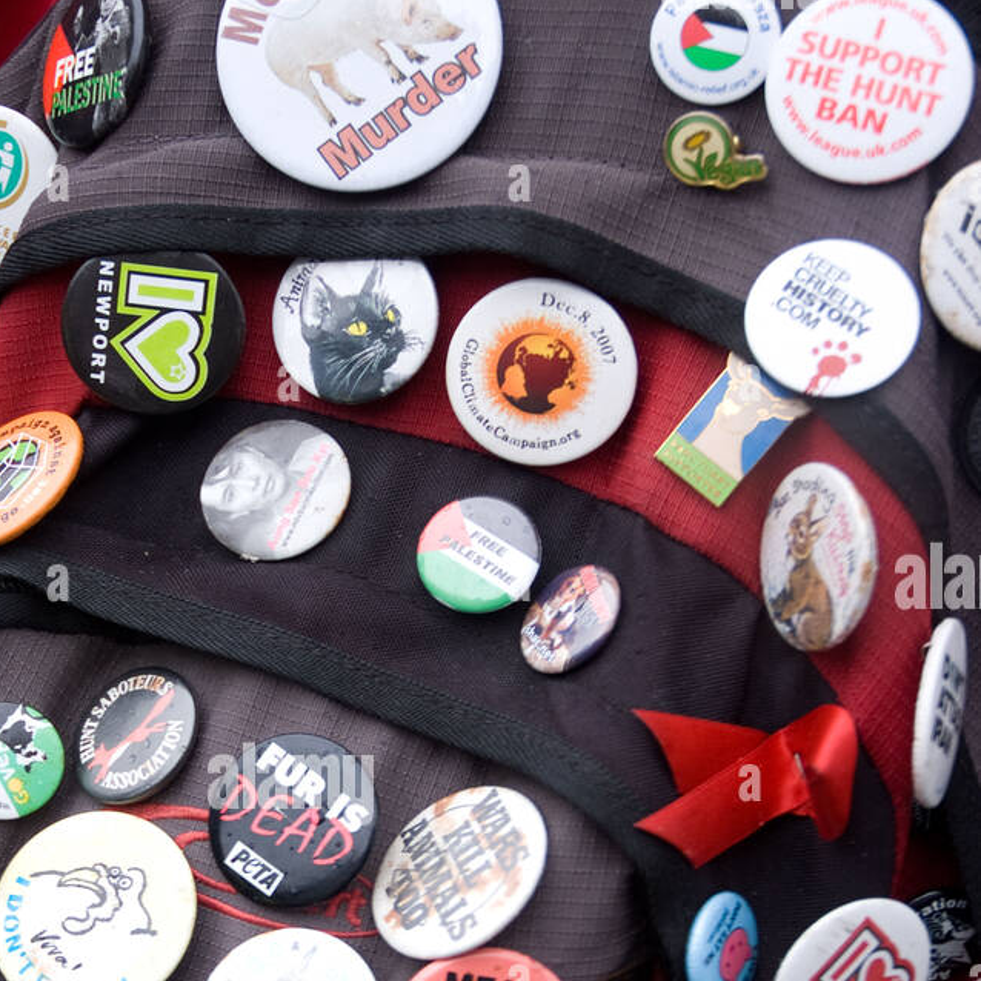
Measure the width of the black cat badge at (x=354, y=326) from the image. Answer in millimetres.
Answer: Approximately 34 millimetres
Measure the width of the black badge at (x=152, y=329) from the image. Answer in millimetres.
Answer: Approximately 38 millimetres
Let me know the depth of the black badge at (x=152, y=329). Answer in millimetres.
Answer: Approximately 541 millimetres
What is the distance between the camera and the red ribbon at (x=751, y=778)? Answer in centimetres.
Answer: Approximately 52 centimetres
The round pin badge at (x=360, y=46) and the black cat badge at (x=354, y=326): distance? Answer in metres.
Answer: Approximately 0.06 metres
